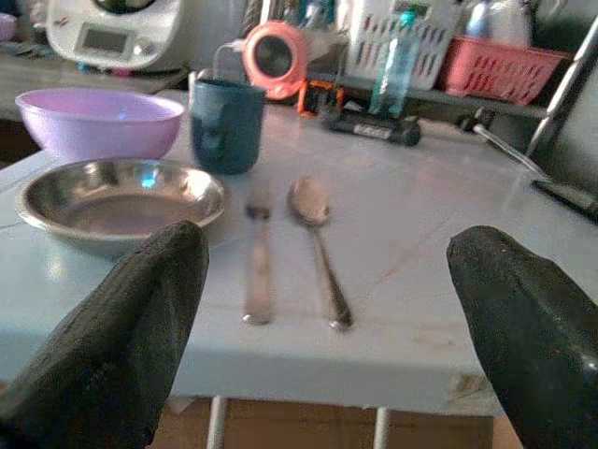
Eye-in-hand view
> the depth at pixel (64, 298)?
209 mm
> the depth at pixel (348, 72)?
847 mm
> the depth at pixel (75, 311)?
63 mm
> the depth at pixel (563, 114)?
920 mm
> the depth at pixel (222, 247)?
284 mm
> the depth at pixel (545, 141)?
963 mm
